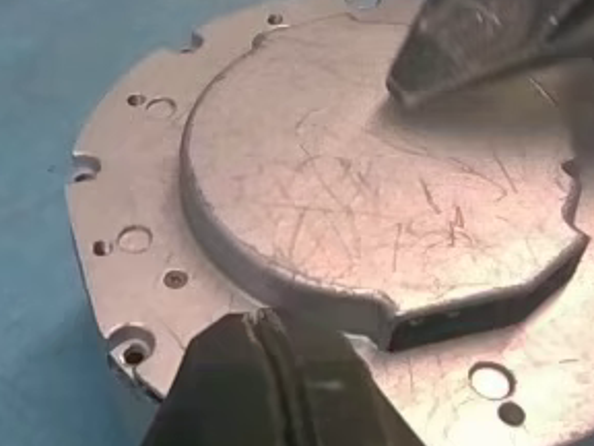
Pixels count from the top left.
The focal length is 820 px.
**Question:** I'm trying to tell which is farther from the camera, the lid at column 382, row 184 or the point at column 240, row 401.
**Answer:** The lid at column 382, row 184

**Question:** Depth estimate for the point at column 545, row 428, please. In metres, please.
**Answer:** 0.099 m

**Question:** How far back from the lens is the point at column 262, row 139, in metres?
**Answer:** 0.122 m

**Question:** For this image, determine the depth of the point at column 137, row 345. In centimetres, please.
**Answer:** 10.7 cm

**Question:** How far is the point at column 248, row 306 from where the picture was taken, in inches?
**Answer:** 4.3 in

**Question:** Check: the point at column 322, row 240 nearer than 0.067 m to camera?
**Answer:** No

